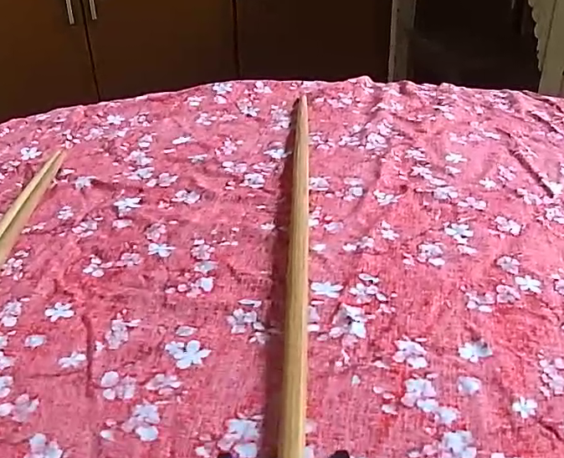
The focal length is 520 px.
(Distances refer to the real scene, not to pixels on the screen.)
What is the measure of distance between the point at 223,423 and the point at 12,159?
210 millimetres

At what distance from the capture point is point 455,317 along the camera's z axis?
0.164 meters

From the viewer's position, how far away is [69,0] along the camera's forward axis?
1128mm

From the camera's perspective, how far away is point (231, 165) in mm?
243

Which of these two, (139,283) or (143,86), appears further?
(143,86)

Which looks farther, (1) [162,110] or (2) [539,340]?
(1) [162,110]

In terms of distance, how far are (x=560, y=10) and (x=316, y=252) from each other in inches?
22.83

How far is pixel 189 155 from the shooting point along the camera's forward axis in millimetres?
251

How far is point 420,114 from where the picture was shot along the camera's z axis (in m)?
0.295

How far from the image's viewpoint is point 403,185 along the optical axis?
22.9 centimetres

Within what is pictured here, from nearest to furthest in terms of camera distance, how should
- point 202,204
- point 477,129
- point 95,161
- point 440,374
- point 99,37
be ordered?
point 440,374 → point 202,204 → point 95,161 → point 477,129 → point 99,37

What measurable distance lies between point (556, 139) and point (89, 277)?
0.272 meters

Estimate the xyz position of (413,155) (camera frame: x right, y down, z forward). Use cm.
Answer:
(6.6, -3.9, 25.4)

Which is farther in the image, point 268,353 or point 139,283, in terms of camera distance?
point 139,283

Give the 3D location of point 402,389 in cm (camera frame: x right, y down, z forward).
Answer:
(3.5, 4.6, 14.0)

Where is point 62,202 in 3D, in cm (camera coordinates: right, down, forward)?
(-10.0, -1.6, 22.3)

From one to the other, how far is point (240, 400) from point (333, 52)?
4.347 feet

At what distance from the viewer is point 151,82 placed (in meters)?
1.314

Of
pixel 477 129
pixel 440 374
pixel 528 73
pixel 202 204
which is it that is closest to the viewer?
pixel 440 374

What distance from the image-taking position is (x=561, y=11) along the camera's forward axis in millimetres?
548

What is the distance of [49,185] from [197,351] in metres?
0.135

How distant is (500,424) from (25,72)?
140.2cm

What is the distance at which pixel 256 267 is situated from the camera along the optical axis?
0.604ft
